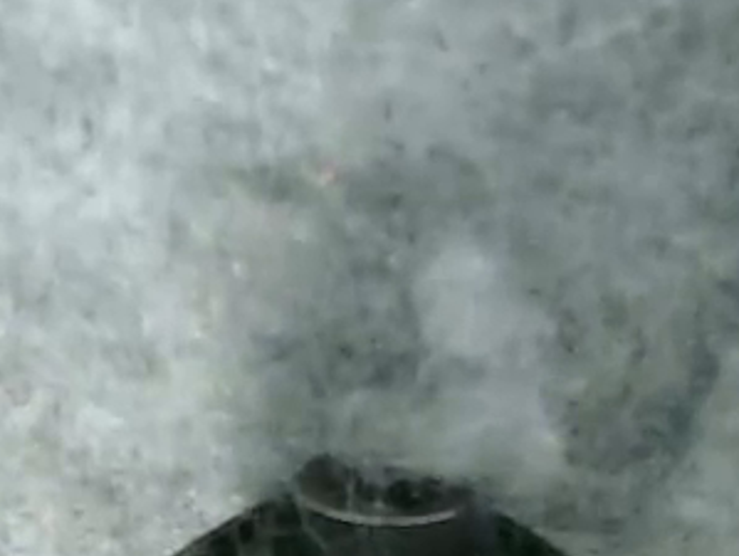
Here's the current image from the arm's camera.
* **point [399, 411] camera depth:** 11 cm.
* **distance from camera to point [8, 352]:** 12 cm.
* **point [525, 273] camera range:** 11 cm.
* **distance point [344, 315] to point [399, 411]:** 1 cm.
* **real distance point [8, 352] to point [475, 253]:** 5 cm.
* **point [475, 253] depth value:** 11 cm.
